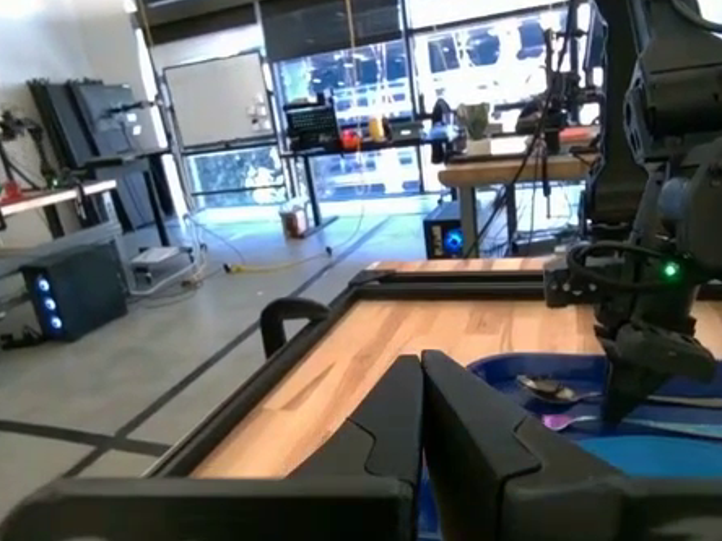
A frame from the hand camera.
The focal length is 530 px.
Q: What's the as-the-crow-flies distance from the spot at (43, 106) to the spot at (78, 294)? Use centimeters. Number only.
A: 186.3
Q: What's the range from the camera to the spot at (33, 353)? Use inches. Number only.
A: 124.2
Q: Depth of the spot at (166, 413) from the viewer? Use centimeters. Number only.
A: 224.1
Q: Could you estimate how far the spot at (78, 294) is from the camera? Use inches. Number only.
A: 129.6
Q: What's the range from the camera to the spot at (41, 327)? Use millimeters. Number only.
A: 3271
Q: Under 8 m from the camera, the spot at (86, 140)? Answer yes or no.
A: yes
